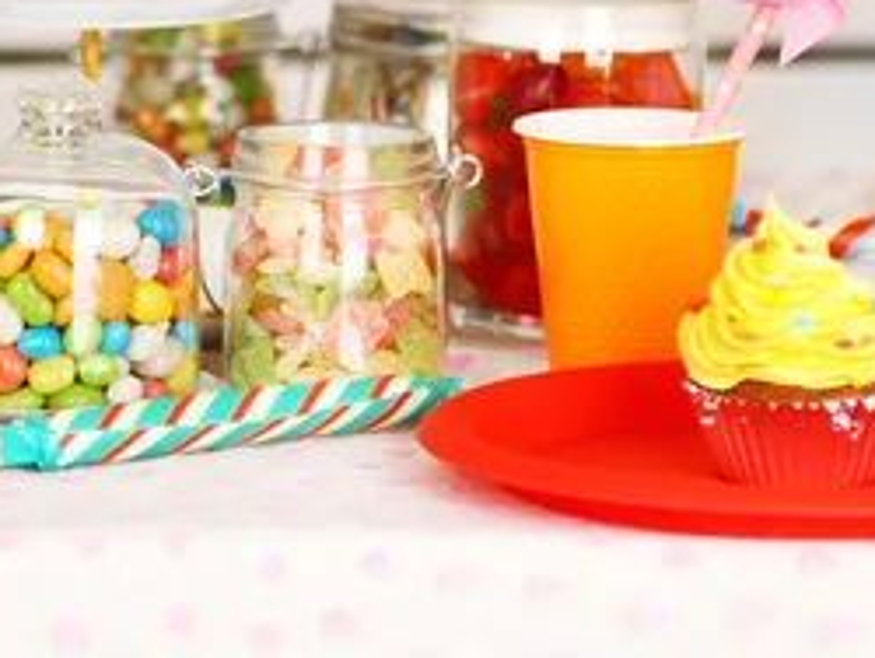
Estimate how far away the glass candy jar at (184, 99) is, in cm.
206.4
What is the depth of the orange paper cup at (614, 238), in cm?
177.1
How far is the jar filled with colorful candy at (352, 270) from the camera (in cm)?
176.2
